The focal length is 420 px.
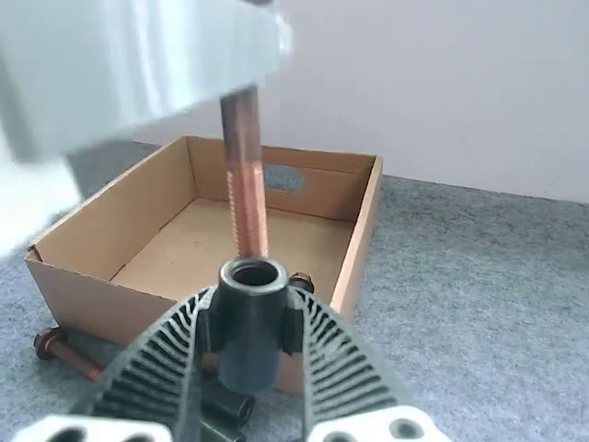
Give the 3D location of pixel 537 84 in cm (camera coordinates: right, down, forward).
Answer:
(21.4, -11.1, 35.9)

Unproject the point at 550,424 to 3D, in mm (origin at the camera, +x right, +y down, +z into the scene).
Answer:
(138, 110, 218)

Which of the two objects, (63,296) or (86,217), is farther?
(86,217)

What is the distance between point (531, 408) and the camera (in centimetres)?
22.6

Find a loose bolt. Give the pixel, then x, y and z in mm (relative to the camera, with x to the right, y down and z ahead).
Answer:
[57, 351], at (-136, 82, 249)

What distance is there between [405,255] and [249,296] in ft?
0.847

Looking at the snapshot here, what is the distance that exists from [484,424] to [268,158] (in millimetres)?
255

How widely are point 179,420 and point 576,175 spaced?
0.426 metres

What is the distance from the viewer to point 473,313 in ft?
0.933

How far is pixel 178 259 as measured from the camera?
13.23 inches

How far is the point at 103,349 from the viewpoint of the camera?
0.260 meters

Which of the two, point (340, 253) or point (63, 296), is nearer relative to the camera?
point (63, 296)

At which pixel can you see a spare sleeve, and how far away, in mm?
(225, 402), 216 mm

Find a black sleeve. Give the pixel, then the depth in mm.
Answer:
(248,327), 107 mm

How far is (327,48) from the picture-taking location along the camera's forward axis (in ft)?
1.327

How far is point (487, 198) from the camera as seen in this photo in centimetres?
40.9

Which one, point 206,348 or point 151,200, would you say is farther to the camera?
point 151,200

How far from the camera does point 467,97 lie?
385 millimetres

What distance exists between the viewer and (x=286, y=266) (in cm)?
32.7

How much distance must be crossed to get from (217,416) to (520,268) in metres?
0.247
